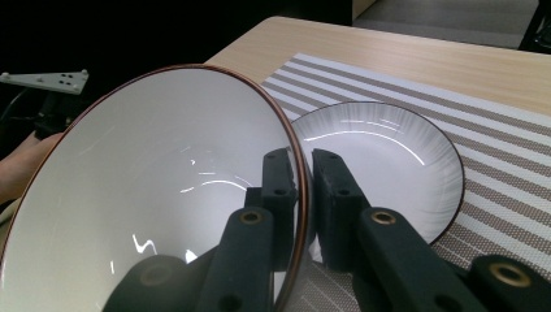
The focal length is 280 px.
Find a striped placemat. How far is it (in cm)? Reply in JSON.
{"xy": [498, 133], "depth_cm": 26.9}
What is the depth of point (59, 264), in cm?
15.3
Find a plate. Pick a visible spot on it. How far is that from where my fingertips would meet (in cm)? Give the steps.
Where the fingertips would meet: pixel (297, 176), depth ≈ 11.2 cm
Plate: pixel (398, 154), depth ≈ 27.5 cm
Forward = object depth − fingertip depth = 27.5 − 11.2 = 16.3 cm
Right of the fingertips ≈ 11.2 cm
Down from the fingertips ≈ -1.0 cm
Distance = √(forward² + right² + down²) = √(16.3² + 11.2² + (-1.0)²) = 19.8 cm
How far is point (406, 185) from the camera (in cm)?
25.4
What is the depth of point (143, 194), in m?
0.181
